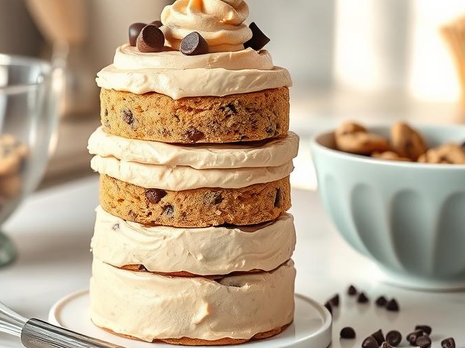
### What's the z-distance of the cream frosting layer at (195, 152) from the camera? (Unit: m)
About 0.859 m

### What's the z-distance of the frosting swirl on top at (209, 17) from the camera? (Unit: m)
About 0.882 m

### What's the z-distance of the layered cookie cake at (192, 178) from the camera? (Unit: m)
About 0.860 m

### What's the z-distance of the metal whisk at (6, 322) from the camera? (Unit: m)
About 0.913 m

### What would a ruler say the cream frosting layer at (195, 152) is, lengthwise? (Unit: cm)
About 11.6 cm

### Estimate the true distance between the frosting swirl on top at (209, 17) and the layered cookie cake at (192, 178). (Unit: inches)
About 3.7 in

